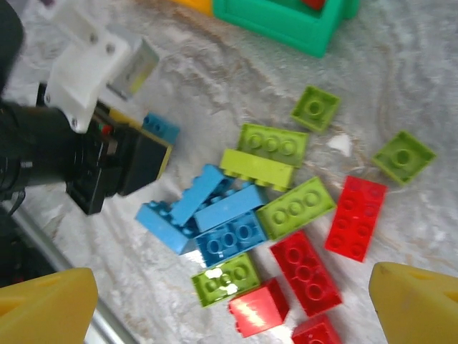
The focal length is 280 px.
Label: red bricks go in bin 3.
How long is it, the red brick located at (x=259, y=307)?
My estimate is 1.9 inches.
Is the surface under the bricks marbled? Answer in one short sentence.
Yes, the surface has a marbled pattern.
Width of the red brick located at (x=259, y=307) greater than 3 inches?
No.
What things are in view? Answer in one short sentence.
Red, blue and green toy bricks, a green container, a black and white robotic device and yellow gripper fingers are in view on a marbled surface.
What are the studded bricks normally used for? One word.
Building
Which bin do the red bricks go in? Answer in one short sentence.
The red bricks go in bin 3.
